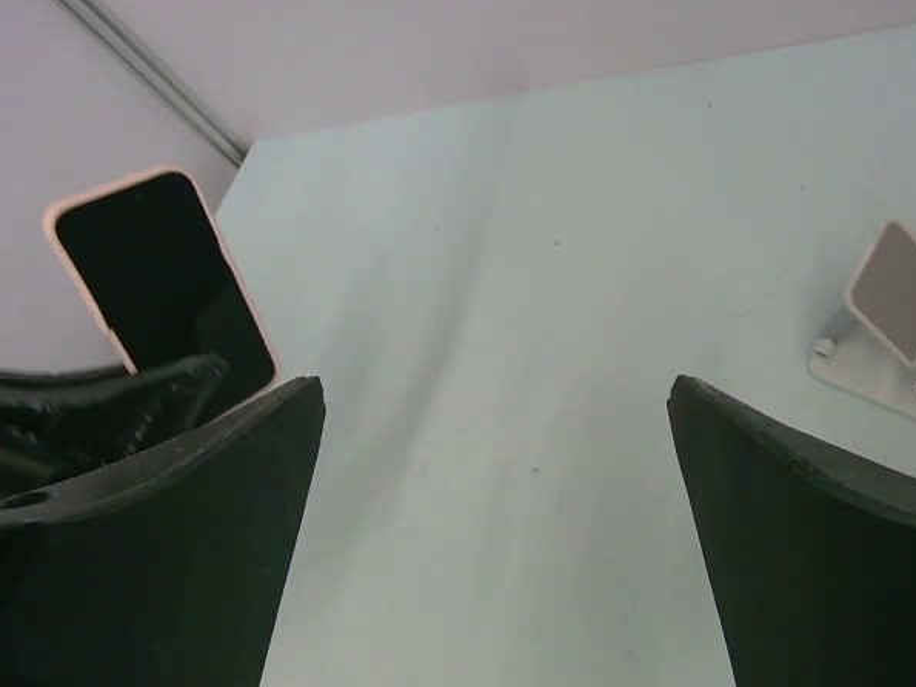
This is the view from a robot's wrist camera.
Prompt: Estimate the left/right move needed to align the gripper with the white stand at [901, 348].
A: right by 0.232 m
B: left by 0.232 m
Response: A

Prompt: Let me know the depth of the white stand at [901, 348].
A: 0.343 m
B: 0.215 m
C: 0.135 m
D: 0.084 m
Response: A

